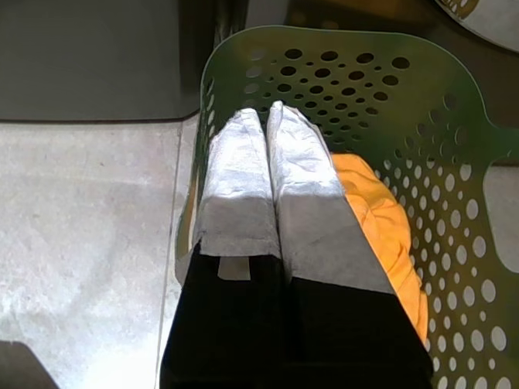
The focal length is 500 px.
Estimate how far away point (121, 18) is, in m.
0.575
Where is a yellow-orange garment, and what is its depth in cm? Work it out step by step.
Position in the image: (380, 216)
Edge pixels: (350, 154), (427, 309)
Size in pixels = √((427 − 350)² + (309 − 154)²) = 173 px
Physical size ≈ 19.7 cm
Distance = focal length × physical size / size in pixels = 500 × 19.7 / 173 = 56.9 cm
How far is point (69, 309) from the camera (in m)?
0.666
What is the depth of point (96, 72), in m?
0.665
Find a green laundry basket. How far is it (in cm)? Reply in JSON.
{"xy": [377, 86], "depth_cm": 58.3}
